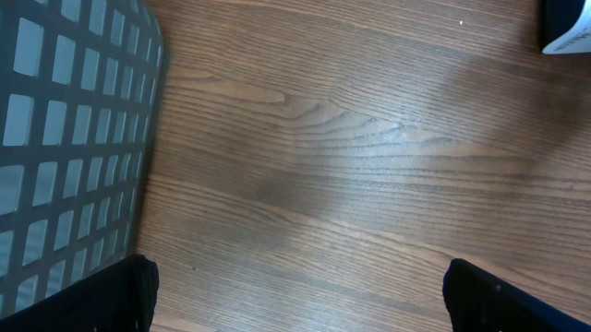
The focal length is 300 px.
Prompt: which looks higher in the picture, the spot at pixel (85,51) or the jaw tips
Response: the spot at pixel (85,51)

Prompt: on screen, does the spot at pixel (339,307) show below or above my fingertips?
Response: below

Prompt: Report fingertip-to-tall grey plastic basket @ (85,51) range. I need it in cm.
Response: 19.8 cm

